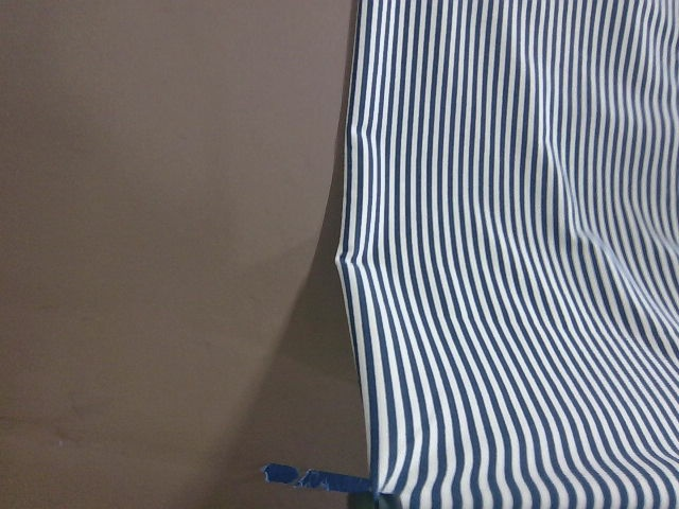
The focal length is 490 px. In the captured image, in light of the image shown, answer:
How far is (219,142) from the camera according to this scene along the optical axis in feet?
0.88

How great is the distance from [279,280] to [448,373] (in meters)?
0.10

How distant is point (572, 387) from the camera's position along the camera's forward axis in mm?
281

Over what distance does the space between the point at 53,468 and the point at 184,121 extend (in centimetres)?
19.5

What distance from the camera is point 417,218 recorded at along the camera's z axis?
28.7 cm

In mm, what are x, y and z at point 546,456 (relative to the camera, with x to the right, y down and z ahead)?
(104, 100, 247)

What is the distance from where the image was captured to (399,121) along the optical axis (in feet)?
0.93

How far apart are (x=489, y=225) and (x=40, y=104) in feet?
0.84

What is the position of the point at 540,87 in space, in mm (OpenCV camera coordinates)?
(123, -104, 302)

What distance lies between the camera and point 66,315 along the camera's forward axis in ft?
0.84

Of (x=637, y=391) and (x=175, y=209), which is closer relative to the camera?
(x=175, y=209)

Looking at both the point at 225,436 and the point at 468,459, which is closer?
the point at 468,459

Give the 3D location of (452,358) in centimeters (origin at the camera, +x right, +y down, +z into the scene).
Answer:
(6.2, 5.6, 27.2)

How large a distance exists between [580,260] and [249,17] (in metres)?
0.24

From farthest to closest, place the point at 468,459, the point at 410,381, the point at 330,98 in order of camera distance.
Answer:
the point at 330,98 > the point at 410,381 > the point at 468,459

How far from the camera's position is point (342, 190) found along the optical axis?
278 mm

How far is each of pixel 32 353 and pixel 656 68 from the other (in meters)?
0.41

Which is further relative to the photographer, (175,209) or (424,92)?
(424,92)

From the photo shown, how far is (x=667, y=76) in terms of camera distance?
0.32m

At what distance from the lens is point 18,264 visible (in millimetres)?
252

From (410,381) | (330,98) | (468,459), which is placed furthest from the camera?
(330,98)

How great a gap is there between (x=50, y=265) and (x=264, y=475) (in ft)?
0.53

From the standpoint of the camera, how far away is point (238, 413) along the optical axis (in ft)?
0.89
